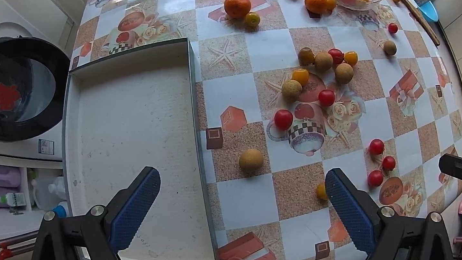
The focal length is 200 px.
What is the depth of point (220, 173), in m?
0.227
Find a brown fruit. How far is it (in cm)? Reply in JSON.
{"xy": [324, 60], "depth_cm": 23.7}
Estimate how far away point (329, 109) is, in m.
0.244
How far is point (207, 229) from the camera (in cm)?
20.6
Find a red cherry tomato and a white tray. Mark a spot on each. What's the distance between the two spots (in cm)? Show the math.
Red cherry tomato: pixel (283, 118), depth ≈ 22.4 cm
White tray: pixel (131, 104), depth ≈ 24.1 cm
Offset across the image ≈ 19.9 cm
Depth offset = 24.1 - 22.4 = 1.7 cm
Total distance = sqrt(offset across the image^2 + depth offset^2) = sqrt(19.9^2 + 1.7^2) = 20.0 cm
